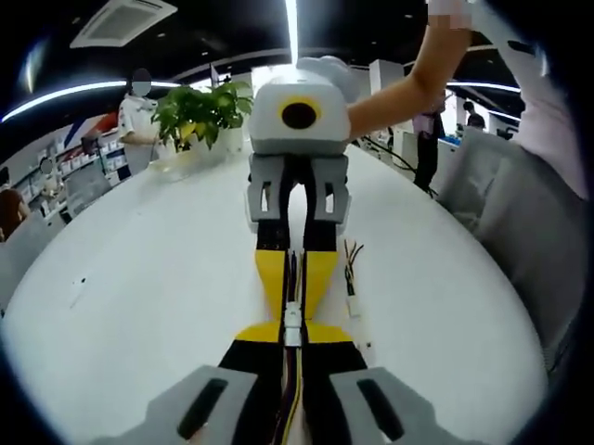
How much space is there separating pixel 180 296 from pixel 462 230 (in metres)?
0.377

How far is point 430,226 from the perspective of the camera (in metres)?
0.233

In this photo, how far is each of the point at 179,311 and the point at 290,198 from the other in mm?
238

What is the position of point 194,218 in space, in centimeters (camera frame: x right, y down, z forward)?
(-16.5, -1.9, 28.8)

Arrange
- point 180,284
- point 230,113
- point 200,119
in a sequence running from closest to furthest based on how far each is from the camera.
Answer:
1. point 180,284
2. point 200,119
3. point 230,113

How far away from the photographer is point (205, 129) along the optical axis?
48.2cm

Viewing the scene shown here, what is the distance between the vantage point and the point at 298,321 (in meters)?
0.116

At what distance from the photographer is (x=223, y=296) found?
0.160m

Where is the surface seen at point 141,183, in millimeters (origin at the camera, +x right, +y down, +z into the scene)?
(-630, -192, 597)

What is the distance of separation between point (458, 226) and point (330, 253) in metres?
0.251

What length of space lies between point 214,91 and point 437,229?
69.5 centimetres

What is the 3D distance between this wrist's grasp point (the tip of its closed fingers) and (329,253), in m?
0.044

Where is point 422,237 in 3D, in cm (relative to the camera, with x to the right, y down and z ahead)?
(16.2, 1.0, 21.3)

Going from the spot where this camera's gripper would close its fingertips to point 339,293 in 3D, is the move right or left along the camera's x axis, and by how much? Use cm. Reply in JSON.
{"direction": "right", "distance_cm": 3.9}

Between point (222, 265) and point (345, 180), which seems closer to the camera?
point (345, 180)

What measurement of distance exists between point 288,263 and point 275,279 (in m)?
0.016

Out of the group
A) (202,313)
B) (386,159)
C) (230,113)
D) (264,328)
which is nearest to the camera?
(264,328)

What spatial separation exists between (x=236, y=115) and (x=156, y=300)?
0.620 m

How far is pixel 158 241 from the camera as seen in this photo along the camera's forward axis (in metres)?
0.238

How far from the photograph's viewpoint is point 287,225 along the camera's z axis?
0.465 feet

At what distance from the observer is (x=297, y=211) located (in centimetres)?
28.4

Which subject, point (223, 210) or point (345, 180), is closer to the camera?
point (345, 180)

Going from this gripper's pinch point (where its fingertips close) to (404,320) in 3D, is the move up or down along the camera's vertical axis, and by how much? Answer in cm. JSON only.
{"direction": "down", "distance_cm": 2.1}

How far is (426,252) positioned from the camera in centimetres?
18.9

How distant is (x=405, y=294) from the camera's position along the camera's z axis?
14.8 cm

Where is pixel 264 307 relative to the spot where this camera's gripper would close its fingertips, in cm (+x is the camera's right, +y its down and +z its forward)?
(-2.4, 1.3, 2.6)

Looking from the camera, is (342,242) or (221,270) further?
(342,242)
